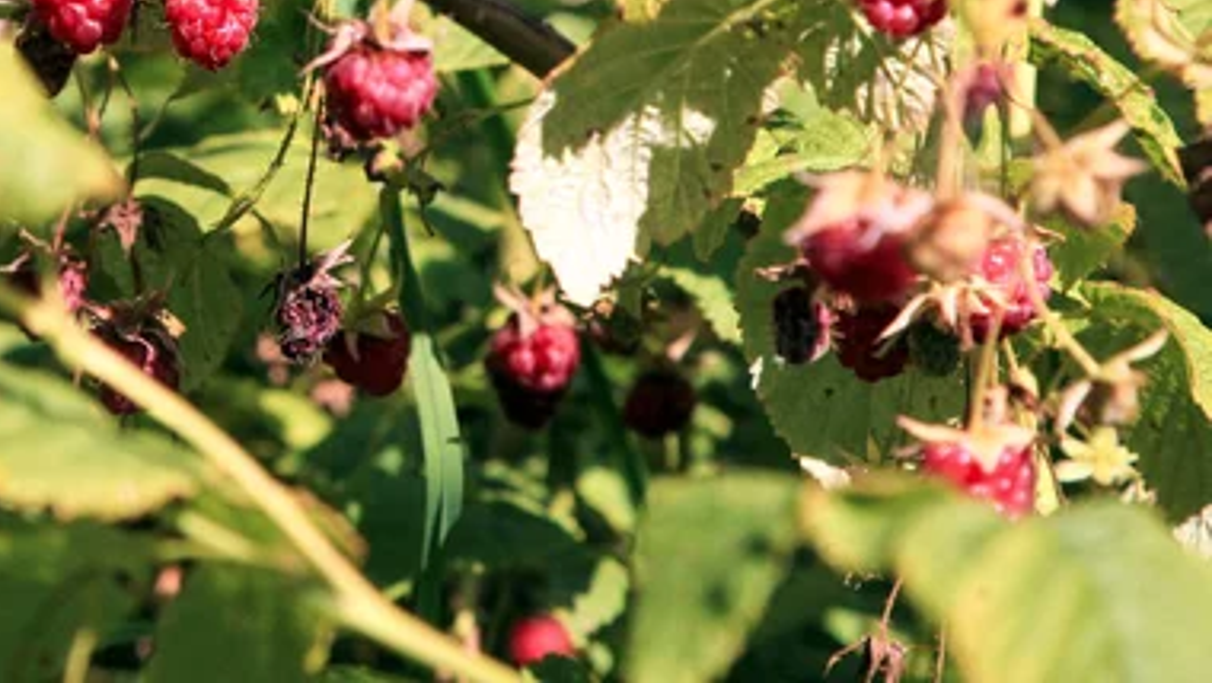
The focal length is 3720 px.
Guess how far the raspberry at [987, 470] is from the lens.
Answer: ~61.3 cm
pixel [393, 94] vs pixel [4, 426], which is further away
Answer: Pixel [393, 94]
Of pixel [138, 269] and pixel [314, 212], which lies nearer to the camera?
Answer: Pixel [138, 269]
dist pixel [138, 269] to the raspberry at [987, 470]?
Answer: ~24.1 cm
